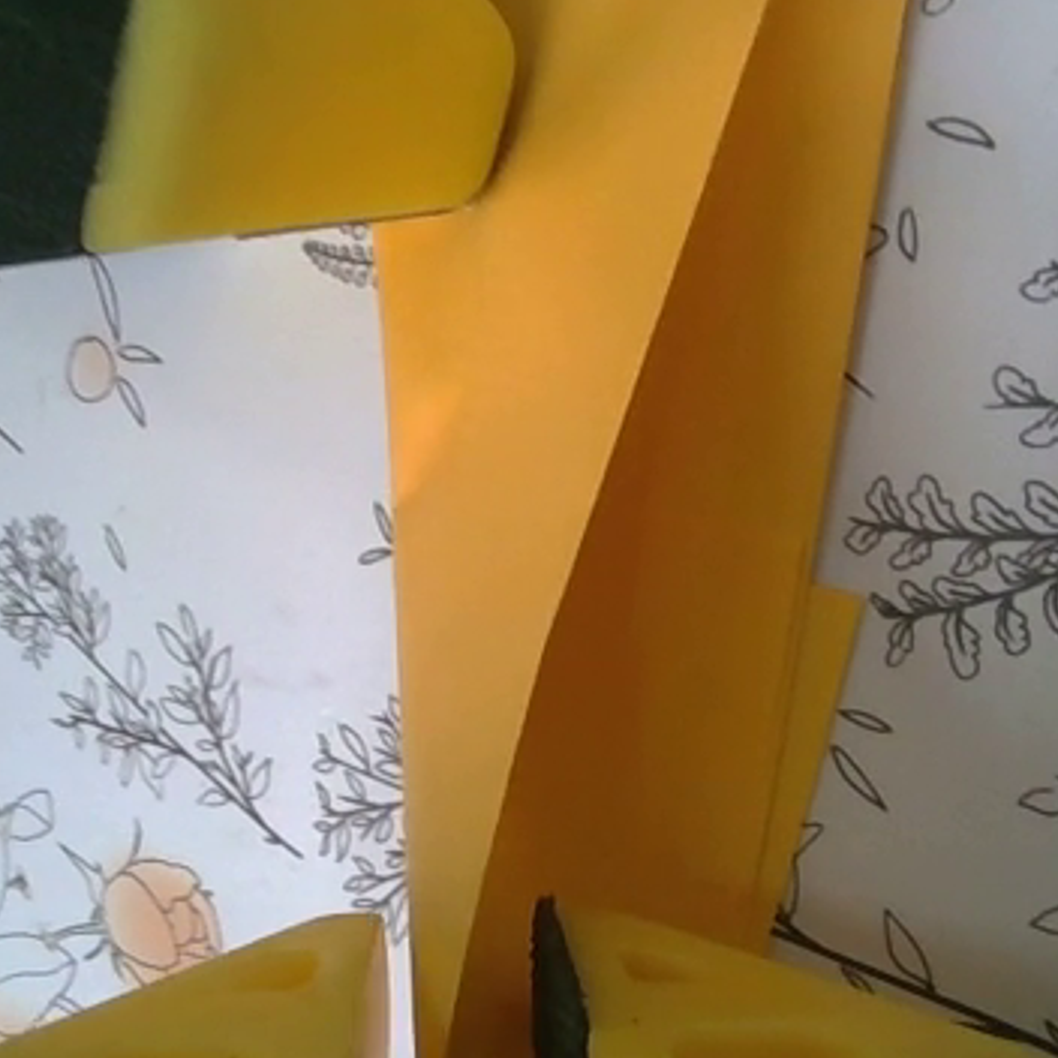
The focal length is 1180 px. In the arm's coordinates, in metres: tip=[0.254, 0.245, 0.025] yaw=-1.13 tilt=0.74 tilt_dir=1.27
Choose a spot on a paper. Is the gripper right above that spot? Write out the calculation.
Paper: pixel (626, 398)
Spot straight below the gripper: (482, 955)
Error right in the image: about 0.012 m
Error up in the image: about 0.045 m
Image right, in the arm's axes = (cos(yaw), sin(yaw)) = (cos(-1.13), sin(-1.13)) = (0.427, -0.904)
Image up, in the arm's axes = (-sin(yaw), cos(yaw)) = (0.904, 0.427)
Move = error right * image right + error up * image up = 0.012 * (0.427, -0.904) + 0.045 * (0.904, 0.427) = (0.046, 0.008) m
Target = tip + move = (0.254, 0.245) + (0.046, 0.008) = (0.300, 0.253) m
Distance to move = sqrt(0.046^2 + 0.008^2) = 0.047 m
Lined up (within 0.02 m)? 0.047 >= 0.02, so no
